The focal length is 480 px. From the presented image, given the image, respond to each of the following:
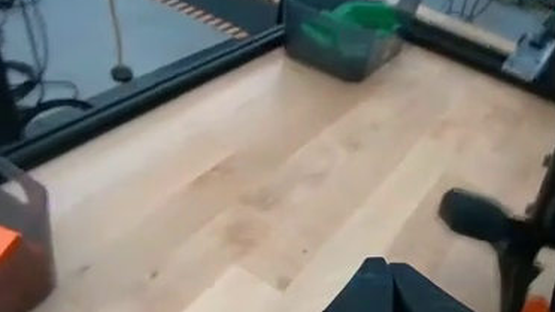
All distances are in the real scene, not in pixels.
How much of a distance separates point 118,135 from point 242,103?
0.15m

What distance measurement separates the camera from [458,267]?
41.9 cm

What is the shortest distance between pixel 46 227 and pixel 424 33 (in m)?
0.67

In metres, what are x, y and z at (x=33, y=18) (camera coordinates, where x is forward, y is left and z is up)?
(2.605, 1.183, 0.664)

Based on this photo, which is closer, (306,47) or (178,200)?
(178,200)

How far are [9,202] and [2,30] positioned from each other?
2418 mm

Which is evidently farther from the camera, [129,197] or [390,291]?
[129,197]

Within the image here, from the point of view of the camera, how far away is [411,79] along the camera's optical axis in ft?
2.30

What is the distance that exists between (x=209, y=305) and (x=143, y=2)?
2.80 metres

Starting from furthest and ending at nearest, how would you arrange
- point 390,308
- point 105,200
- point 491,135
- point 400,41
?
point 400,41 → point 491,135 → point 105,200 → point 390,308

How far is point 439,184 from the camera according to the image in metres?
0.52

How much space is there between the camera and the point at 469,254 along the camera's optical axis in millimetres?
434

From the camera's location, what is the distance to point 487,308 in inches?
15.19

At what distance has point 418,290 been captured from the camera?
8.3cm

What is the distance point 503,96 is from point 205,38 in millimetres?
2139

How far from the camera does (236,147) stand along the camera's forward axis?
1.731 feet

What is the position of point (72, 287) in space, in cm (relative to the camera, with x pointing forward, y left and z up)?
(37.1, 15.1, -9.9)

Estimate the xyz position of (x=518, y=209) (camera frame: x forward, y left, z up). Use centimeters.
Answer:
(49.4, -26.2, -5.8)

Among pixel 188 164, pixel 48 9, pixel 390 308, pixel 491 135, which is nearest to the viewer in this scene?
pixel 390 308

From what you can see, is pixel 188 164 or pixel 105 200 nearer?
pixel 105 200

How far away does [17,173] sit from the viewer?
13.66 inches

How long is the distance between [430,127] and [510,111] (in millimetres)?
156

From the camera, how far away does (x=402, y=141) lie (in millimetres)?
574
